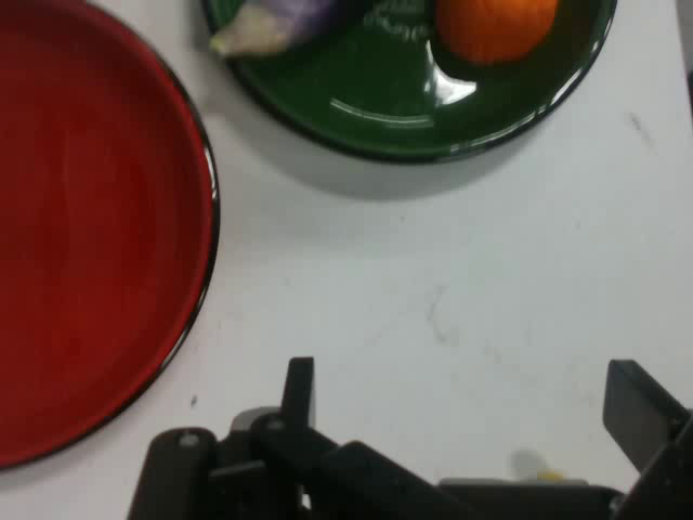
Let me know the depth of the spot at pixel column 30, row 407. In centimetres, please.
33.4 centimetres
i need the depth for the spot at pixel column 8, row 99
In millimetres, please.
353 millimetres
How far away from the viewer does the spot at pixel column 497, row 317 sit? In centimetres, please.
35.5 centimetres
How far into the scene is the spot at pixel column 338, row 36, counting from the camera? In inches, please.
14.3 inches
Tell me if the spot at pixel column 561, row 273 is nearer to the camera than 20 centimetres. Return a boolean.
False
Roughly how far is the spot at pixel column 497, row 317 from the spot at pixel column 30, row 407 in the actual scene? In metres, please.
0.246 metres
